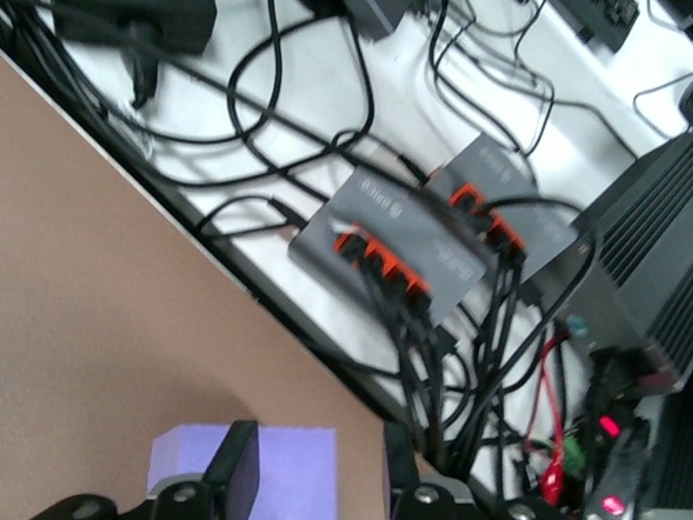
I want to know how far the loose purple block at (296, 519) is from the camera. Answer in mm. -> I'd say 189 millimeters.
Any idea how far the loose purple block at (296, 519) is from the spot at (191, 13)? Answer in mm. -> Around 269 millimeters.
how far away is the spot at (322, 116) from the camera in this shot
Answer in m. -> It's about 0.364 meters away.
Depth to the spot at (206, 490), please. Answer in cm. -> 11.9 centimeters, roughly.
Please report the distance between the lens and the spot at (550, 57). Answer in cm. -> Close to 52.6 centimeters.
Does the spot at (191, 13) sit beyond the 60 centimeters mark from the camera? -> no
